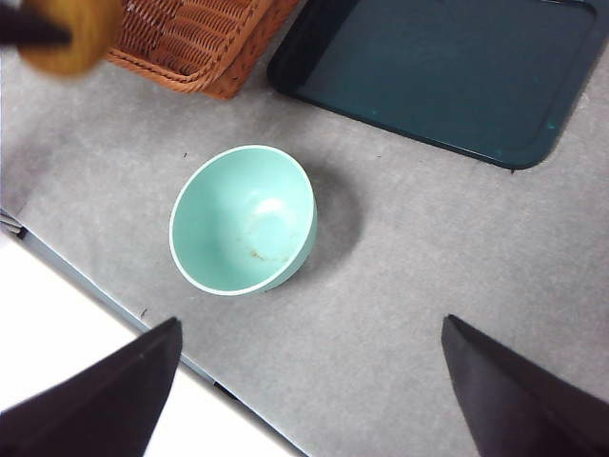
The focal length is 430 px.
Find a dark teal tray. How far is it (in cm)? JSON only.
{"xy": [477, 78], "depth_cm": 35.4}
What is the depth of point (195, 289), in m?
0.377
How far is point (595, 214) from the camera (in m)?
0.296
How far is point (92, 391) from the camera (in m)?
0.082
